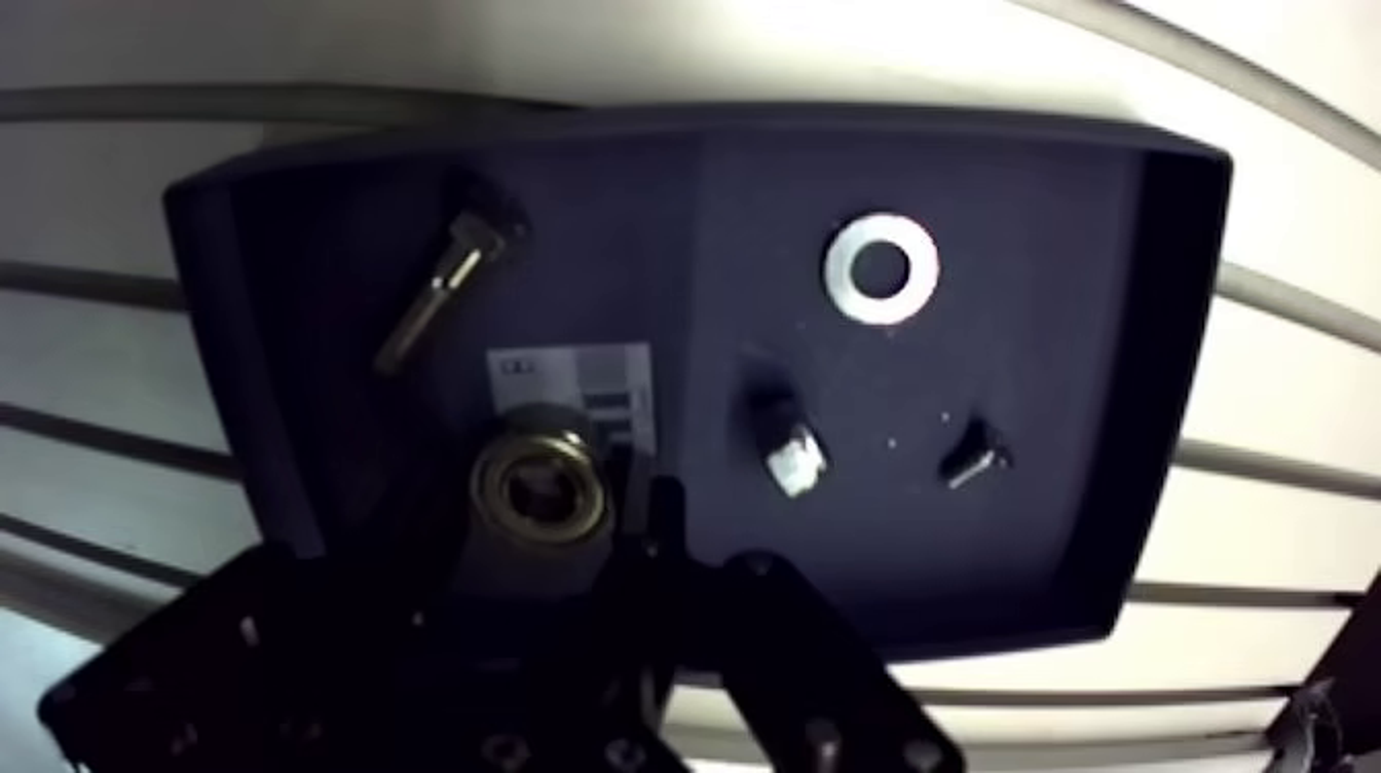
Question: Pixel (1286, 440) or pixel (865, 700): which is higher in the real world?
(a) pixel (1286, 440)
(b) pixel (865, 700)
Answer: (b) pixel (865, 700)

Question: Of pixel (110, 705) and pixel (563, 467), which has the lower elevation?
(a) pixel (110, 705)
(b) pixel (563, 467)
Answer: (b) pixel (563, 467)

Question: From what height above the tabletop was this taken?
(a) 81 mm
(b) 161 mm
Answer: (b) 161 mm

